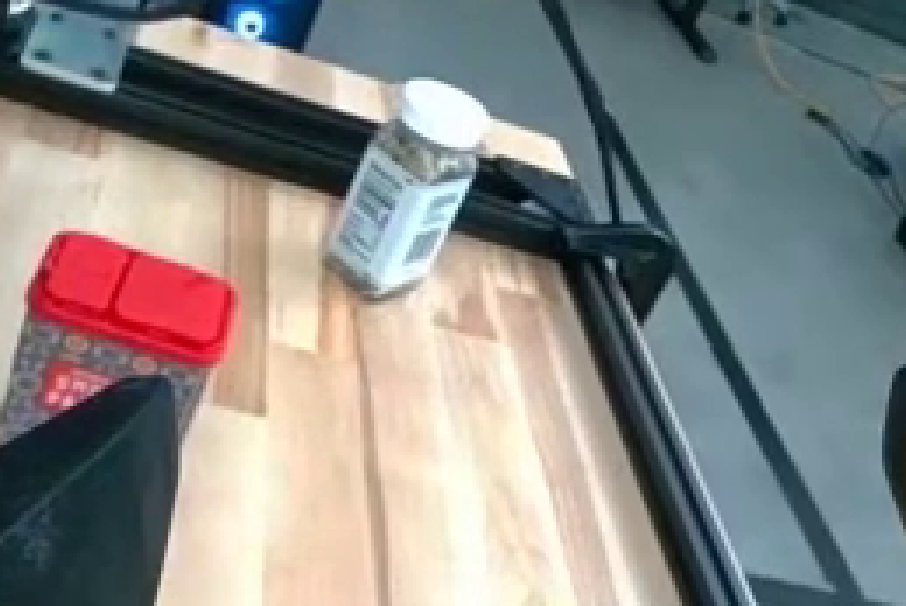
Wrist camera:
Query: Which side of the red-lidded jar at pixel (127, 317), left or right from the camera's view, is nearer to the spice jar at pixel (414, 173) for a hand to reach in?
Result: Right.
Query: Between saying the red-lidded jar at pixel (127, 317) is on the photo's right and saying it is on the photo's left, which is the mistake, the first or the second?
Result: The first.
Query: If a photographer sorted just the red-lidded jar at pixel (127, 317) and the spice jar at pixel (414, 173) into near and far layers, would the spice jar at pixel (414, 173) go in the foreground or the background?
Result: The background.
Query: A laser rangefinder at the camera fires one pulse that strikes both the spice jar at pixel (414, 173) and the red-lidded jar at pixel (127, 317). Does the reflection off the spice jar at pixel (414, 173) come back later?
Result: Yes.
